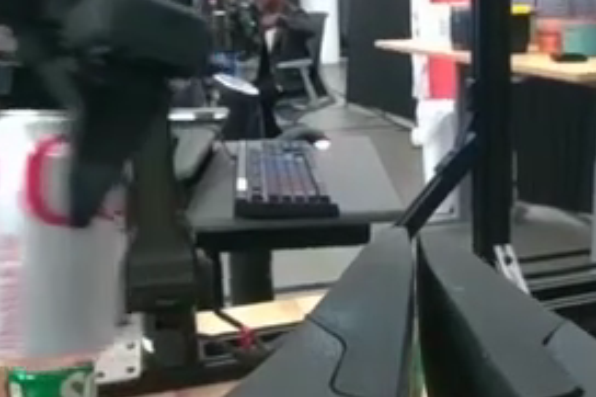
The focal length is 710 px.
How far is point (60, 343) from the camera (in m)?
0.340
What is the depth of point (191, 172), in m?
1.196
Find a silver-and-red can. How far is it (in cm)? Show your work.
Position in the image: (47, 312)
Edges: (46, 361), (60, 113)
Span in the image = √((60 - 46)² + (361 - 113)²) = 248 px
True span ≈ 11.9 cm
Depth = focal length · true span / span in the image = 710 · 11.9 / 248 = 34.1 cm
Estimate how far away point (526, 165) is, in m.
3.685
